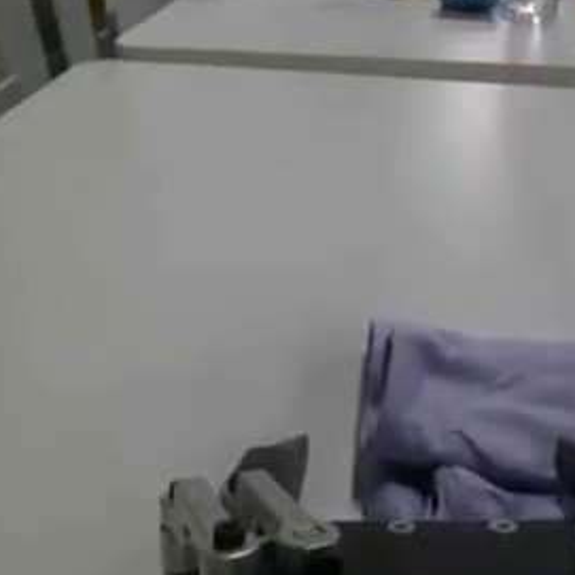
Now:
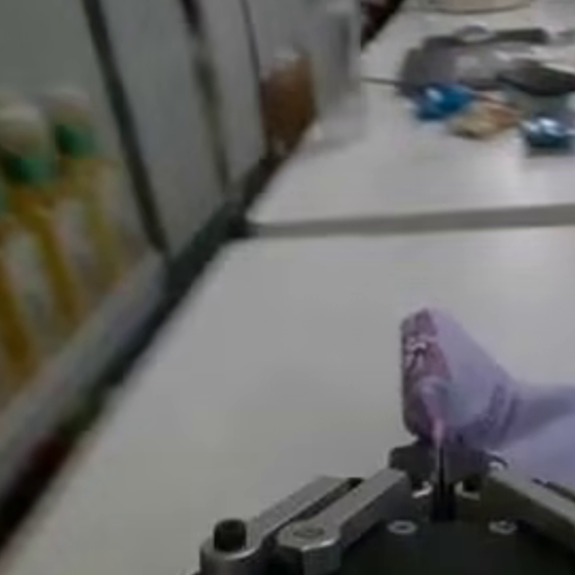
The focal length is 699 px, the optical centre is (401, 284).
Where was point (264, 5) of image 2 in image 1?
out of view
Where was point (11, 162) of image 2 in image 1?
out of view
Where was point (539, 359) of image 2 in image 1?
[391, 198]
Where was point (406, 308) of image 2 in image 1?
[262, 139]
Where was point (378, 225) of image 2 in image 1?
[262, 65]
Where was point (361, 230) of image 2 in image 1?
[243, 68]
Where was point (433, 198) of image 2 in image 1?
[328, 43]
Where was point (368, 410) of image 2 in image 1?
[186, 229]
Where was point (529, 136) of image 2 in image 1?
out of view
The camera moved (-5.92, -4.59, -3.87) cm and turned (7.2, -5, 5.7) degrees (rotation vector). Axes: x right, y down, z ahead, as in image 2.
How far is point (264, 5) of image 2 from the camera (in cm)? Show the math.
Match in image 1: out of view, so can't triangulate
Estimated depth ≈ 297.7 cm
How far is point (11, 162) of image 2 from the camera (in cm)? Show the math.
Match in image 1: out of view, so can't triangulate
Estimated depth ≈ 58.5 cm
